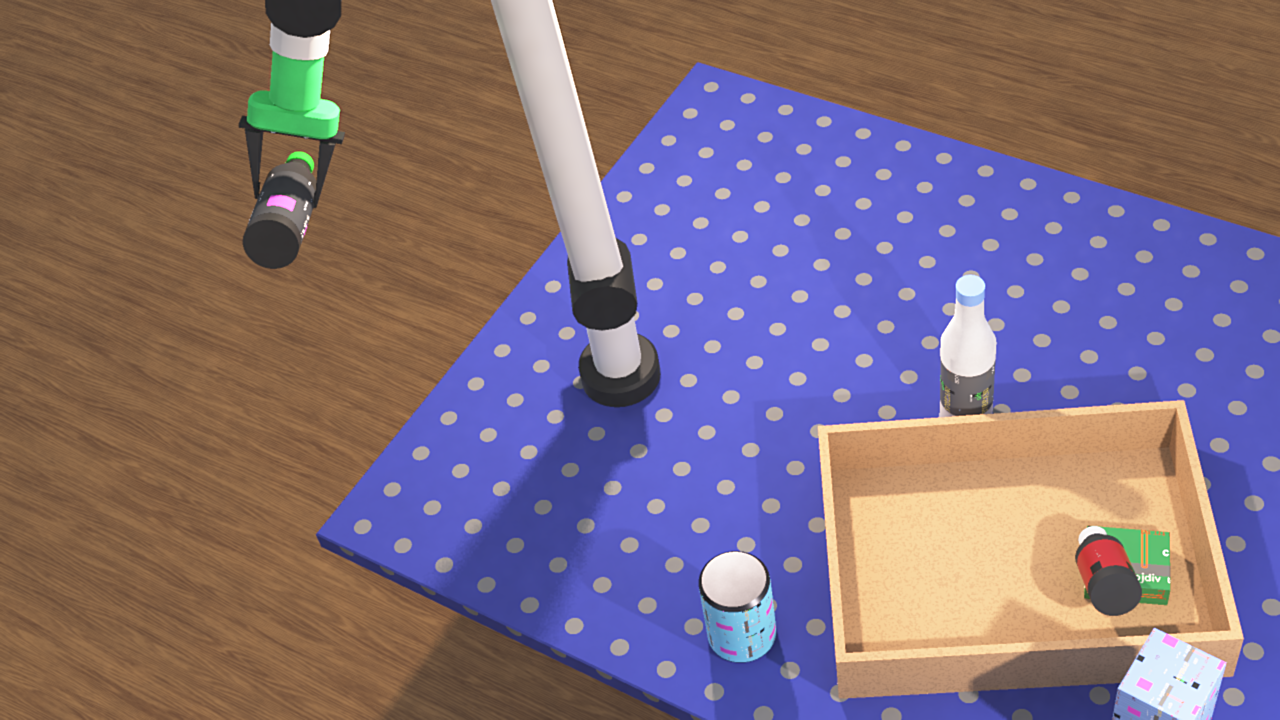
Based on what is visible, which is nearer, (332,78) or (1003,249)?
(1003,249)

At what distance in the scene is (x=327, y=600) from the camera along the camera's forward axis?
2.809 meters

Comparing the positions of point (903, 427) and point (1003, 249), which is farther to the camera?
point (1003, 249)

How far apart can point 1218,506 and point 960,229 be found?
1.645 feet

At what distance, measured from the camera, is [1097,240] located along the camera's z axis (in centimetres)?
217.7

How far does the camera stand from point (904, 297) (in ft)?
7.075

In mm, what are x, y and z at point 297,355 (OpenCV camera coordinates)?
(-618, -8, 3156)

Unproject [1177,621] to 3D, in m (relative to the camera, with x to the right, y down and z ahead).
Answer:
(0.561, 0.273, 1.824)

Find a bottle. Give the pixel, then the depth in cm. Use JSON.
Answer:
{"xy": [1107, 573], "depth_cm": 174.5}

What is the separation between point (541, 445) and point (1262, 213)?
162.5 centimetres

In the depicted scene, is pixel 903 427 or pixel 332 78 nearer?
pixel 903 427

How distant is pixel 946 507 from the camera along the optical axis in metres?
1.949

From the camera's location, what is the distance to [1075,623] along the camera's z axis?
6.026 ft

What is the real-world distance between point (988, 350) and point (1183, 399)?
27.2 centimetres

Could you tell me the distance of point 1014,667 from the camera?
176.7 cm

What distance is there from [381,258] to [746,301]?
4.169ft

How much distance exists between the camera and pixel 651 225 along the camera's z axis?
228.8 centimetres

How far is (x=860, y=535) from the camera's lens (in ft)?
6.362
